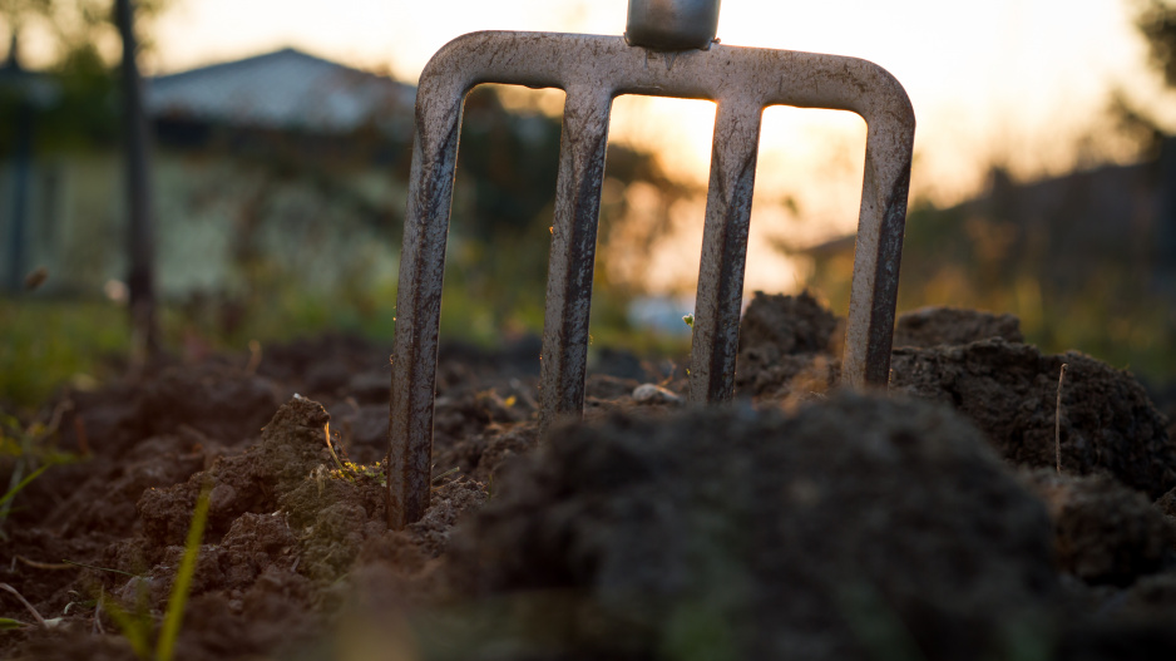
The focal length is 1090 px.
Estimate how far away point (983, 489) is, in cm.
33.1
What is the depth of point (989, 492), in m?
0.33
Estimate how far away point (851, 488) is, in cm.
32.9
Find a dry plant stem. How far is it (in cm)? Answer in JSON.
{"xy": [1058, 420], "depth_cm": 51.1}
